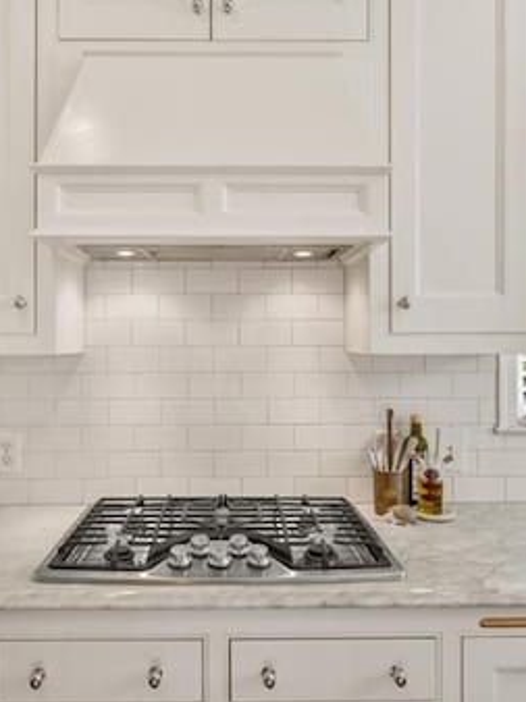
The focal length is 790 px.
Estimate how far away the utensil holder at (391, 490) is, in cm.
210.0
